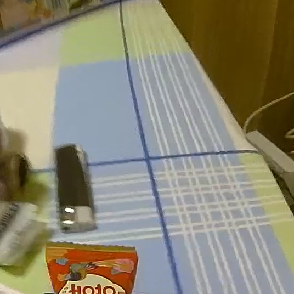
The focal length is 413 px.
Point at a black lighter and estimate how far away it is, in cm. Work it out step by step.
Position in the image: (73, 189)
Edge pixels: (56, 189), (91, 186)
Apparent size = √((91 - 56)² + (189 - 186)²) = 35 px
True size ≈ 2.5 cm
Distance = focal length × true size / apparent size = 413 × 2.5 / 35 = 29.5 cm
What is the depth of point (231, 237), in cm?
25.8
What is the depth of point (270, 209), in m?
0.271
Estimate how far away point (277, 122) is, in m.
0.846
